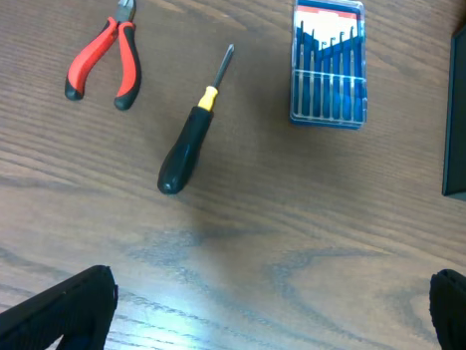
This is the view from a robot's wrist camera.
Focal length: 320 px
TCP to the screwdriver located at <177, 167> along tool axis: 16 centimetres
the screwdriver located at <177, 167> lateral position vs fingertips: left: 8 centimetres
